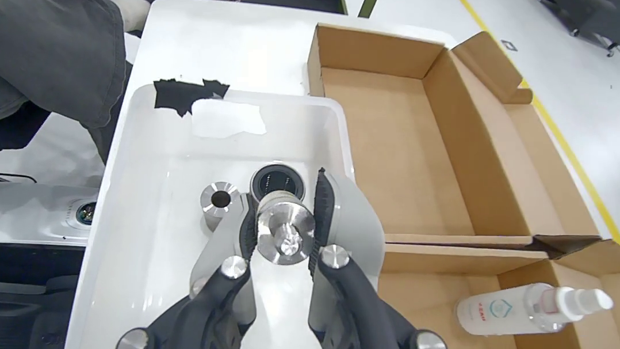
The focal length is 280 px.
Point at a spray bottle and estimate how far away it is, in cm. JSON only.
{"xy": [516, 308], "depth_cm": 22.1}
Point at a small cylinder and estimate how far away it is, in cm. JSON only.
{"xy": [218, 202], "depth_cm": 26.9}
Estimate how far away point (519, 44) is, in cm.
203.5
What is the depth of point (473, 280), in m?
0.314
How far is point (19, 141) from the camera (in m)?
0.456
